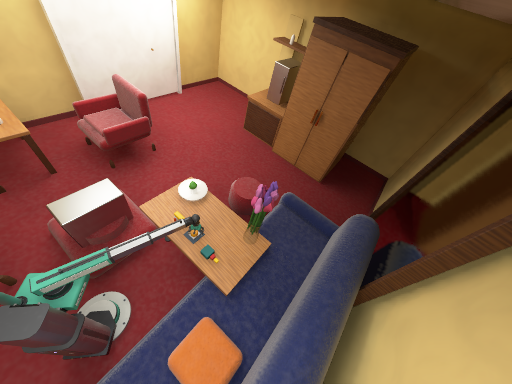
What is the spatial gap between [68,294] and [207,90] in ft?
17.383

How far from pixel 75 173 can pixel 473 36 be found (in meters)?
5.891

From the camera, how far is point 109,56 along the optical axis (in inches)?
139.37

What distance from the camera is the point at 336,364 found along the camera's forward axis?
1498 millimetres

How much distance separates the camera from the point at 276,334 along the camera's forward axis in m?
1.415

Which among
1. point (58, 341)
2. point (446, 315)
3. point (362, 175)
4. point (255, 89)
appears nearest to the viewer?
point (446, 315)

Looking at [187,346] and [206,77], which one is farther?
[206,77]

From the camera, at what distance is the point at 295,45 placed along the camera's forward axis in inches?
150.04

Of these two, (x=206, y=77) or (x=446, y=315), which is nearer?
(x=446, y=315)

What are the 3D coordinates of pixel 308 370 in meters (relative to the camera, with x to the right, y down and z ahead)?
(0.289, 0.983, 1.124)

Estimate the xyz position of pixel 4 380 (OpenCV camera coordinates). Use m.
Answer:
(-2.022, 1.516, 1.642)

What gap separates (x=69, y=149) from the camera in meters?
3.245

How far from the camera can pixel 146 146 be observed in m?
3.641

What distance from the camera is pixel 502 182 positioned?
1080 mm

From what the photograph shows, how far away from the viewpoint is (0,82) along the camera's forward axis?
2865 millimetres

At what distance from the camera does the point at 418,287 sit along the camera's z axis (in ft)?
4.204

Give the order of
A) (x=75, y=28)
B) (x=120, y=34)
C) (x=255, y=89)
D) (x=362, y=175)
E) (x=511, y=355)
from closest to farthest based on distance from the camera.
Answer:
(x=511, y=355), (x=75, y=28), (x=120, y=34), (x=362, y=175), (x=255, y=89)

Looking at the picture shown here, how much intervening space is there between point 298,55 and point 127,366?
5.245m

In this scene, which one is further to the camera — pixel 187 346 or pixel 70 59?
pixel 70 59

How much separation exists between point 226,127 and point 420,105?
360.7 cm

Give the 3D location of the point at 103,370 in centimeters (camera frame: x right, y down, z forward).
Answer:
(-133.7, 156.5, 179.0)

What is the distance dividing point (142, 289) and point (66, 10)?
3.920 metres

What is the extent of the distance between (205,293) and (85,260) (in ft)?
2.977
